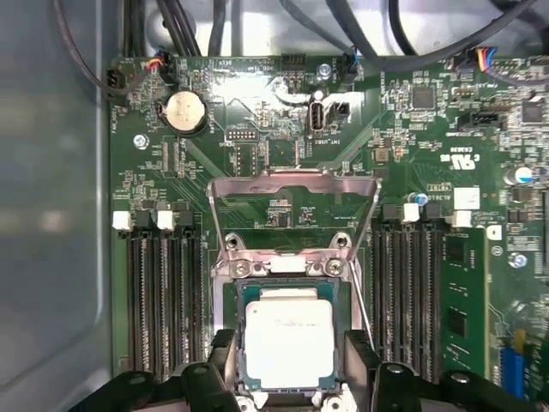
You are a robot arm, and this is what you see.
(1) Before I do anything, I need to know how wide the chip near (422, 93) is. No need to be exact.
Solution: around 1 cm
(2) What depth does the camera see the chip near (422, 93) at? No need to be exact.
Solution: around 18 cm
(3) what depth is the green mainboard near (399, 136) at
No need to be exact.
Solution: around 18 cm
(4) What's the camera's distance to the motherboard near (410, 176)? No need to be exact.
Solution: around 18 cm
